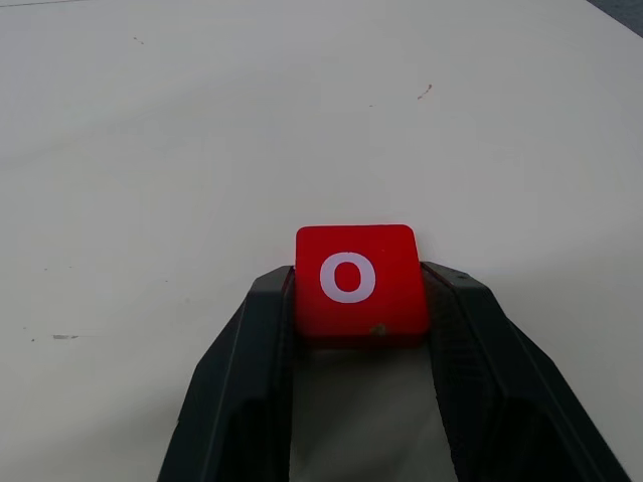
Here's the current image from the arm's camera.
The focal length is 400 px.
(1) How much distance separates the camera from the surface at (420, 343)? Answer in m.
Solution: It's roughly 0.106 m from the lens.
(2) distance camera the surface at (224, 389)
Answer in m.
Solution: It's about 0.060 m away.
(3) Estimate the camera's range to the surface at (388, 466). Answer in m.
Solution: Looks like 0.087 m.
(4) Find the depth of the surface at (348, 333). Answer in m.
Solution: It's about 0.085 m away.
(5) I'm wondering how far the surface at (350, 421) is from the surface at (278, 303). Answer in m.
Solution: Estimated: 0.040 m.
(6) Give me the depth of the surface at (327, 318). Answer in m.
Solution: Close to 0.087 m.
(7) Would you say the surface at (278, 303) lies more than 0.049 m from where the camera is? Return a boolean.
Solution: True
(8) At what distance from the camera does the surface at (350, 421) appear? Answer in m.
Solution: 0.094 m or so.
